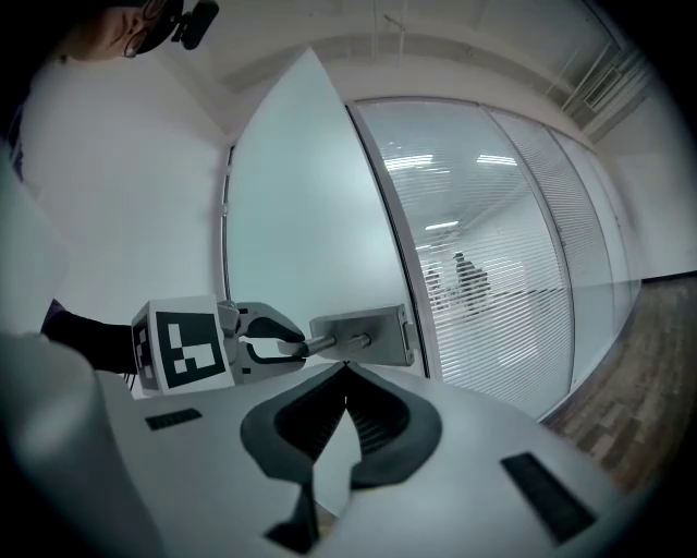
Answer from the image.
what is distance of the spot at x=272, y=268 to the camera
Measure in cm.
Its depth is about 75.8 centimetres.

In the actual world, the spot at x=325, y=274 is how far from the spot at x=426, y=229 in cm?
Roughly 50.6 centimetres in a straight line.

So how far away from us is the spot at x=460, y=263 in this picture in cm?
That's 66.3 centimetres.

